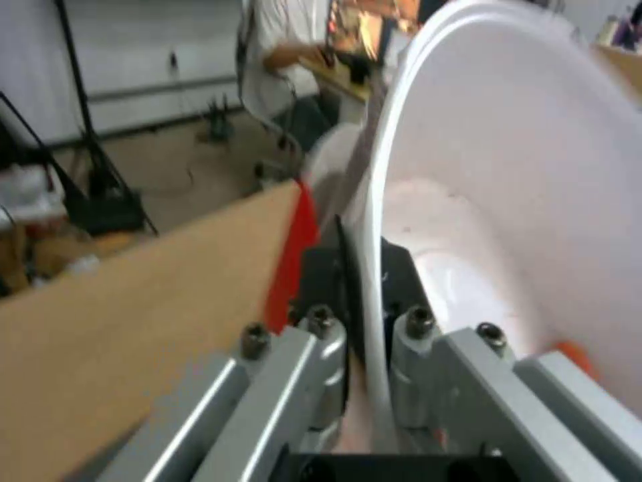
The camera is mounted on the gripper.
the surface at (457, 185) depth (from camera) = 216 mm
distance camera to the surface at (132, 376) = 412 mm
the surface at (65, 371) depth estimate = 402 mm
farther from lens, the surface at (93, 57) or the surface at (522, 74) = the surface at (93, 57)
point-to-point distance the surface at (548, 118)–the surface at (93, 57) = 2750 mm
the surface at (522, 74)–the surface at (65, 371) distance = 525 mm
